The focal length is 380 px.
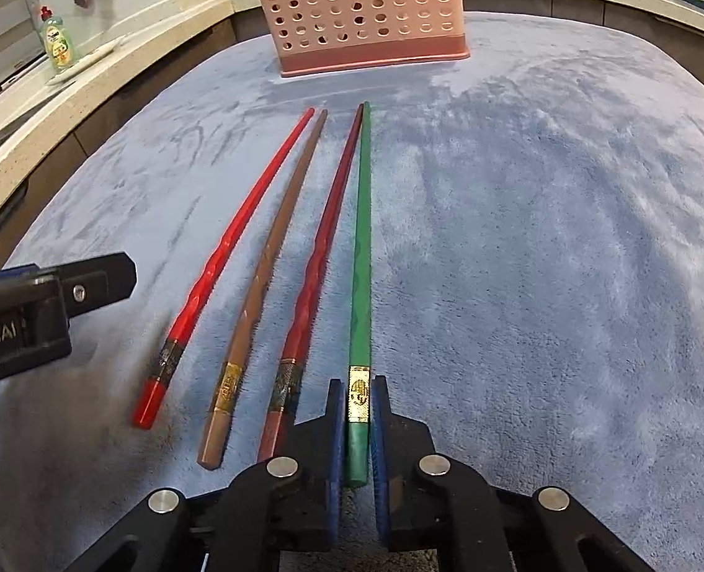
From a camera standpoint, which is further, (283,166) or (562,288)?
(283,166)

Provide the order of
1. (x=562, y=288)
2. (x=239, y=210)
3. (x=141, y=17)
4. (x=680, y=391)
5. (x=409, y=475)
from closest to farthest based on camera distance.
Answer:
(x=409, y=475) → (x=680, y=391) → (x=562, y=288) → (x=239, y=210) → (x=141, y=17)

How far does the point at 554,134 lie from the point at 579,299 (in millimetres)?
123

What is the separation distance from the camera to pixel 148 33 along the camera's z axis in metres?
0.557

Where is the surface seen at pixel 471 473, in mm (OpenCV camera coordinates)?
(24, 38, 69)

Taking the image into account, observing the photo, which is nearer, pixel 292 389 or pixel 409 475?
pixel 409 475

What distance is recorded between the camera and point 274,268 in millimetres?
168

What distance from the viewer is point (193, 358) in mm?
148

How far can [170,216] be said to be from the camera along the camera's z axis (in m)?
0.218

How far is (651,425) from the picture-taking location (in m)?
0.092

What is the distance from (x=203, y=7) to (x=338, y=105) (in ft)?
2.277

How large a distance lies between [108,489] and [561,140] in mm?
286

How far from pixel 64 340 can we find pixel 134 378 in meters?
0.081

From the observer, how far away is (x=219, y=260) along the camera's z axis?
6.95 inches

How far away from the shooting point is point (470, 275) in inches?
5.73

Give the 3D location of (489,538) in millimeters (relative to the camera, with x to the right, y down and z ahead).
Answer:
(23, 42, 51)

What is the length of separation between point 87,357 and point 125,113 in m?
0.474

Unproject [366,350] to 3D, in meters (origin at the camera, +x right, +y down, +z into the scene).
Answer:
(0.005, 0.022, 0.131)

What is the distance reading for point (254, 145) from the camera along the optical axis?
250 millimetres

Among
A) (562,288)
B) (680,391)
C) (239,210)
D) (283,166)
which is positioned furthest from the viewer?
(283,166)

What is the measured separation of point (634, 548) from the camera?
0.069 metres

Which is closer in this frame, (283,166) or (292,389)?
(292,389)

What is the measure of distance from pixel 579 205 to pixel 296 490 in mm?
167
